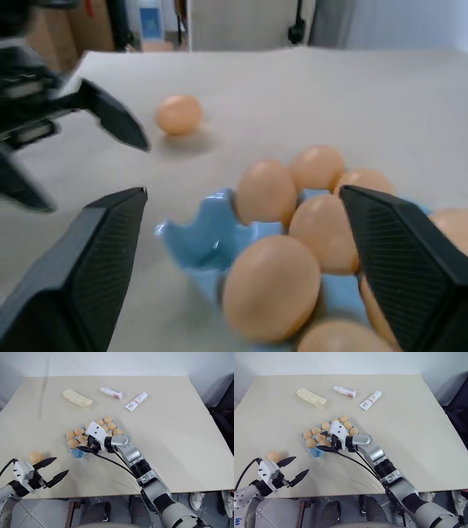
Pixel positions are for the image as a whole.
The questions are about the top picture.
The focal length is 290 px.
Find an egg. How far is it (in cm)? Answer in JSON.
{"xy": [273, 288], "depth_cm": 12.9}
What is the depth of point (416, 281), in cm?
6.4
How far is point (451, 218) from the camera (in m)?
0.164
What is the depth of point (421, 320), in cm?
6.3
